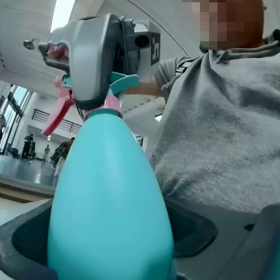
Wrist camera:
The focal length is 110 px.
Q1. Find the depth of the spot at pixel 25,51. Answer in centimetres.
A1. The depth is 116.2 centimetres.

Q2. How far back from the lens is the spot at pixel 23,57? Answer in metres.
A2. Close to 1.270 metres.

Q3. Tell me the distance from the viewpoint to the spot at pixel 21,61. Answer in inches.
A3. The camera is 52.5 inches from the spot at pixel 21,61.

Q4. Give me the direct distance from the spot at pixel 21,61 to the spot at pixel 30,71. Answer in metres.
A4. They're about 0.348 metres apart.

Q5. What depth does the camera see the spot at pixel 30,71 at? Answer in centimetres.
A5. Estimated at 166.4 centimetres.

